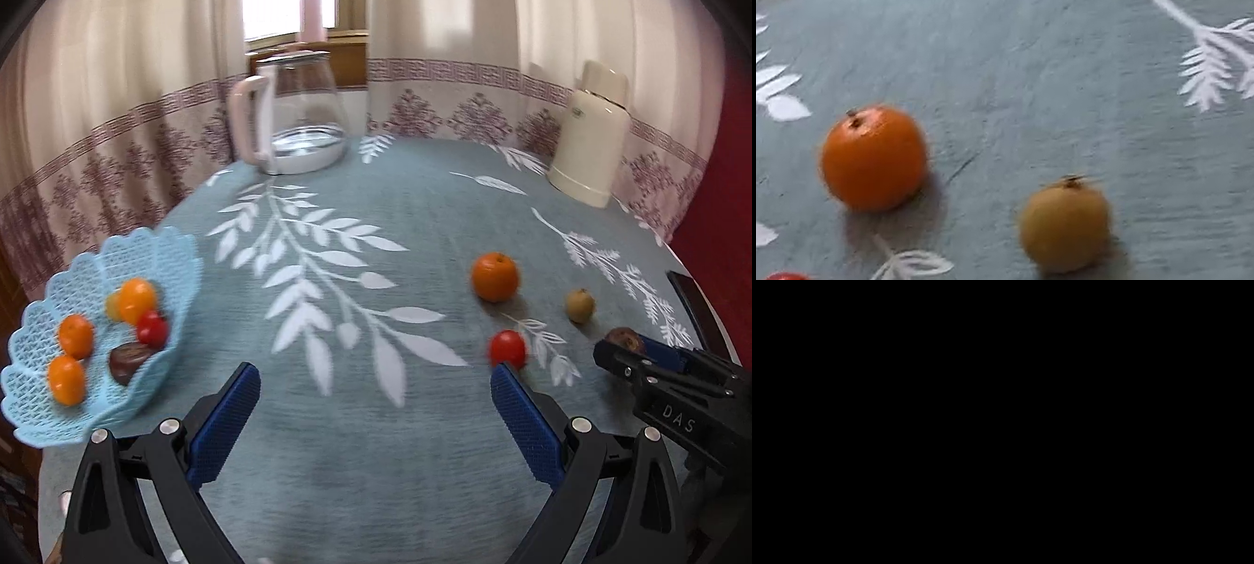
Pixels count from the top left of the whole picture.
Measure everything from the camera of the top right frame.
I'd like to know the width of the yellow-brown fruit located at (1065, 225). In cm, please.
About 2.8 centimeters.

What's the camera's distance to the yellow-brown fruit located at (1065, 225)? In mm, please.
Somewhere near 154 millimeters.

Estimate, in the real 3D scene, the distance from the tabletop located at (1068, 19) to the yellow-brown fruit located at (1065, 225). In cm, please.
Close to 14.6 centimeters.

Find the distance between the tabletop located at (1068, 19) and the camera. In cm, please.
I'd estimate 26.2 centimeters.

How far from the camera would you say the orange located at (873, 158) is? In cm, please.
The camera is 18.2 centimeters from the orange located at (873, 158).

